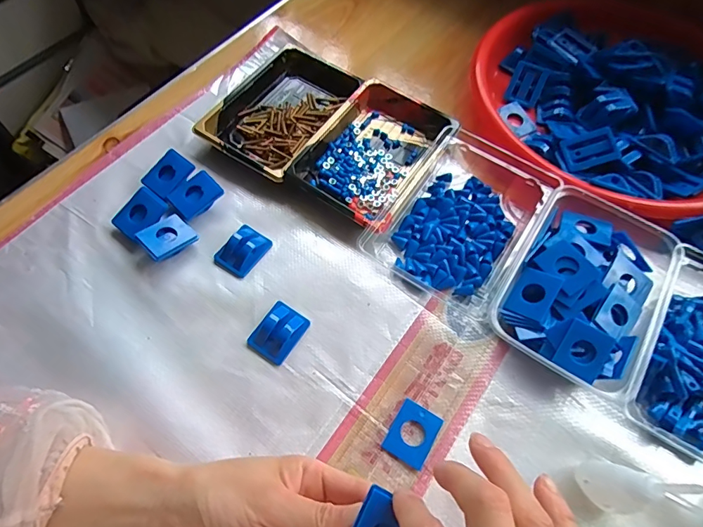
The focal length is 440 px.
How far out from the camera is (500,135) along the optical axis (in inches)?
18.55

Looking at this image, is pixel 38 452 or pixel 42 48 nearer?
pixel 38 452

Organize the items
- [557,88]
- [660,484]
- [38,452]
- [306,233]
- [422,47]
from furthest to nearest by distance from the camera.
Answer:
[422,47], [557,88], [306,233], [660,484], [38,452]

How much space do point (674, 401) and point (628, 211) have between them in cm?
16.0

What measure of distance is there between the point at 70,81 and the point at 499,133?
1.034m

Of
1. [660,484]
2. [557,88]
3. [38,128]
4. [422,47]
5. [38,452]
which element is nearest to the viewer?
[38,452]

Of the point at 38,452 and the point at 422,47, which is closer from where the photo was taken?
the point at 38,452

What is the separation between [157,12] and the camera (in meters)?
1.101

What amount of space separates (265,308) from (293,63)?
297mm

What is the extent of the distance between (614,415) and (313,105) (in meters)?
0.400

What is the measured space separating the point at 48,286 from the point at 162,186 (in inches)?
5.12

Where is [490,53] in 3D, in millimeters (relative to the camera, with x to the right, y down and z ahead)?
(153, -234, 503)

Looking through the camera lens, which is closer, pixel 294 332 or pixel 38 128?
pixel 294 332

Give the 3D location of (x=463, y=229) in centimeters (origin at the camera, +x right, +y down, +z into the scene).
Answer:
(10.2, -3.1, 41.8)

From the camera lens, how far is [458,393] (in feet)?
1.145

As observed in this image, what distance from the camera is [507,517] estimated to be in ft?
0.615

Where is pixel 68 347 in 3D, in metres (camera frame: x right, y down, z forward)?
(-0.227, 0.067, 0.339)

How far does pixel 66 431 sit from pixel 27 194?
25.8cm

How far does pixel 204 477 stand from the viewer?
0.841 feet

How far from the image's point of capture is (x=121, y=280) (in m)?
0.368

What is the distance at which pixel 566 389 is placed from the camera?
362mm

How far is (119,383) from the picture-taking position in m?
0.331

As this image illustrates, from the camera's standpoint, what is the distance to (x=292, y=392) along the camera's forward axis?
34.1cm
